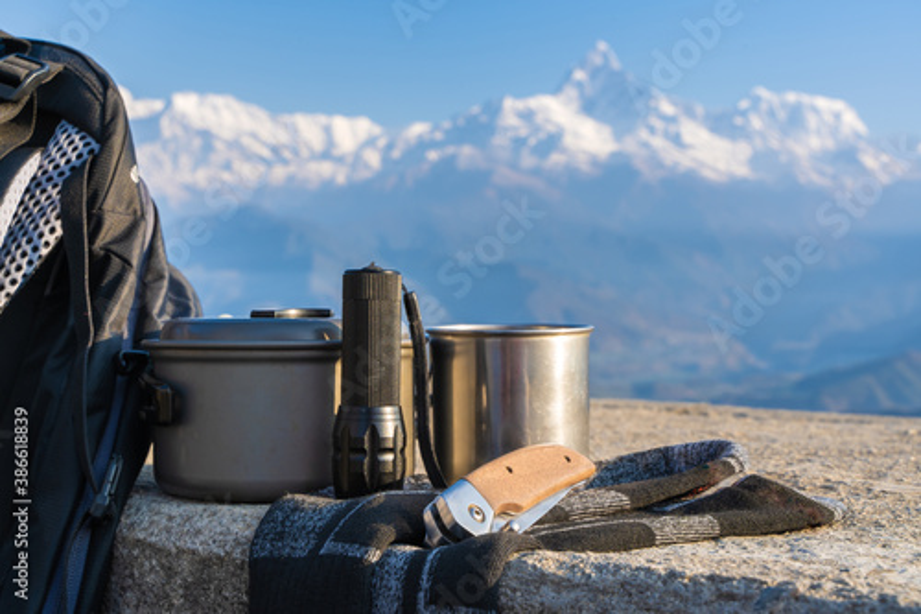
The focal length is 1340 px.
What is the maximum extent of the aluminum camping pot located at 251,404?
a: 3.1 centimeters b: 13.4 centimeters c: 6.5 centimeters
b: 13.4 centimeters

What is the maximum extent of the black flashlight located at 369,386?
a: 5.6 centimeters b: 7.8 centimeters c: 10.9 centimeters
c: 10.9 centimeters

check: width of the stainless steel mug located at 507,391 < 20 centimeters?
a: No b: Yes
b: Yes

